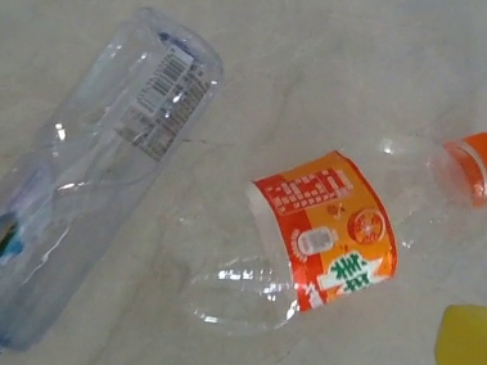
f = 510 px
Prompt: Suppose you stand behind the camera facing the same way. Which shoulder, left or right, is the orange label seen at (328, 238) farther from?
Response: Left

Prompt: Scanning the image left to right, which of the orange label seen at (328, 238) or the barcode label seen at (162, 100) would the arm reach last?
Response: The orange label

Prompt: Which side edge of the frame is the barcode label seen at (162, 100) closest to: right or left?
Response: Left

